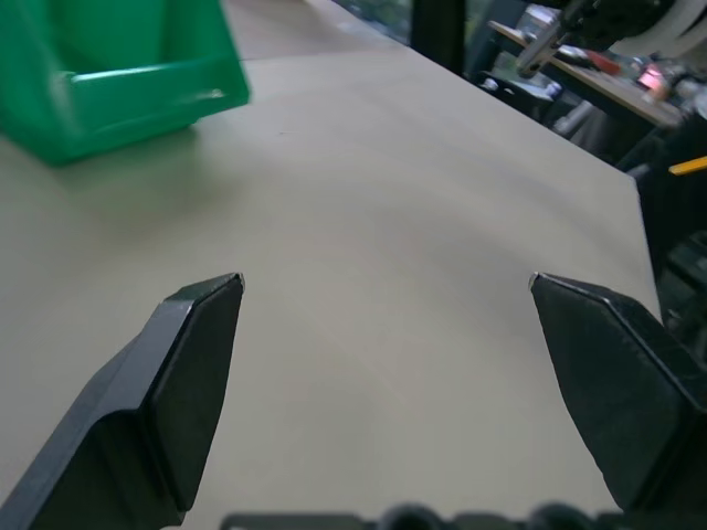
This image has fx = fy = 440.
How far is point 223,377 to point 108,400 in centimeters? Leave out the unit. 3.0
Point 223,377 is how far from the camera in centimeters? Leave out the unit. 8.9
depth of point 626,465
[centimeters] Leave out the unit. 7.0
Please identify which of point 108,400 and point 138,149 is nearest the camera. point 108,400
Report the depth value at point 352,88. [centimeters] Leave out the unit. 42.6
Can you estimate how far point 626,465 is from point 138,149 in centimeters? Leave out the unit. 24.0
